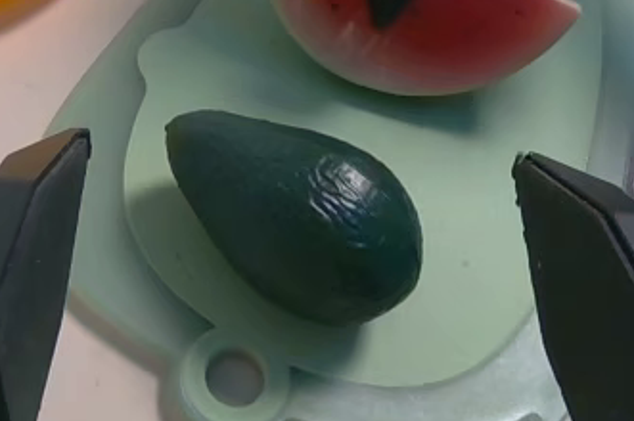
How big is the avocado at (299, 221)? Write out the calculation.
Physical span: about 7.9 cm
Opposite edges: (181, 186), (419, 258)
Apparent span = sqrt((419 - 181)^2 + (258 - 186)^2) = 249 px
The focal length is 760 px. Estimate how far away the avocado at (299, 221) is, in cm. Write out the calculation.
Distance = focal length * physical span / apparent span = 760 * 7.9 / 249 = 24.1 cm
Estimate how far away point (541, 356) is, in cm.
25.6
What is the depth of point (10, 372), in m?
0.085
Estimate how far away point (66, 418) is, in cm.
23.6
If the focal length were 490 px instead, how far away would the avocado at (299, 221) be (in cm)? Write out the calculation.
Distance = focal length * physical span / apparent span = 490 * 7.9 / 249 = 15.5 cm
